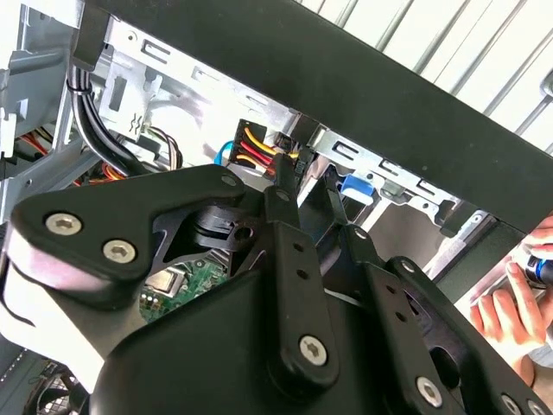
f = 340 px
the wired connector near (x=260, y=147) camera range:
7 in
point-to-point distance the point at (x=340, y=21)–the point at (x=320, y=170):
7 in
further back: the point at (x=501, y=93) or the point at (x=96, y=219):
the point at (x=501, y=93)
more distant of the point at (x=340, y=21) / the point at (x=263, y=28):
the point at (x=340, y=21)
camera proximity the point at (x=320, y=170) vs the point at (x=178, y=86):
the point at (x=320, y=170)
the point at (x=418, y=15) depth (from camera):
11 in
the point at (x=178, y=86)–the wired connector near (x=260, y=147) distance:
7 in
